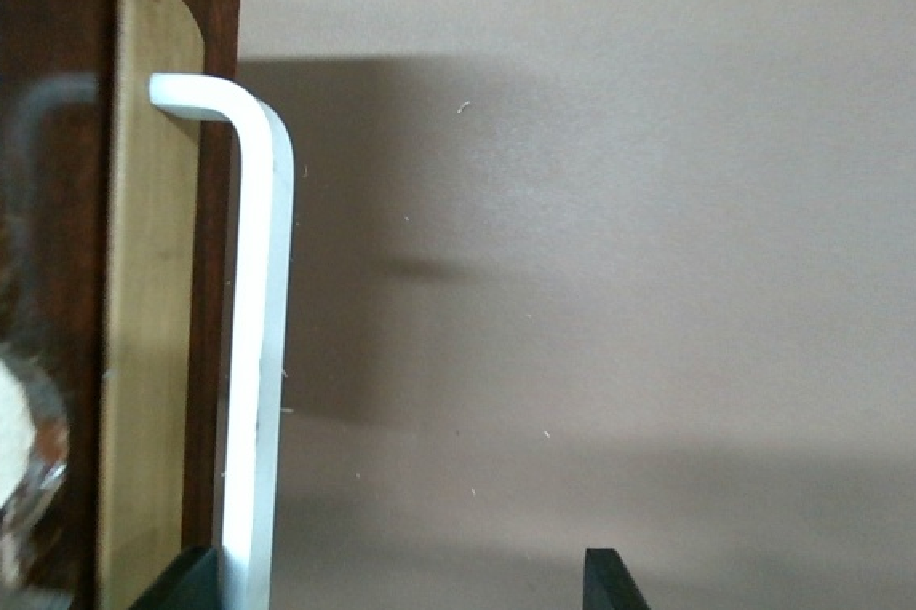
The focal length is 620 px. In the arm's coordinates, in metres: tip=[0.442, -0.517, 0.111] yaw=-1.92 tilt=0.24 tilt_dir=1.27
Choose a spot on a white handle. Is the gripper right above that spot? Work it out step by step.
White handle: pixel (258, 392)
Going straight down, the gripper lands at: (484, 443)
Offset right in the picture ≈ -0.026 m
Offset up in the picture ≈ 0.051 m
Picture right, in the arm's axes = (cos(yaw), sin(yaw)) = (cos(-1.92), sin(-1.92)) = (-0.342, -0.940)
Picture up, in the arm's axes = (-sin(yaw), cos(yaw)) = (0.940, -0.342)
Move = offset right × picture right + offset up × picture up = -0.026 × (-0.342, -0.940) + 0.051 × (0.940, -0.342) = (0.057, 0.007) m
Goal = tip + move = (0.442, -0.517) + (0.057, 0.007) = (0.499, -0.510) m
Length of the move = √(0.057² + 0.007²) = 0.057 m
Lined up (within 0.02 m)? 0.057 ≥ 0.02, so no
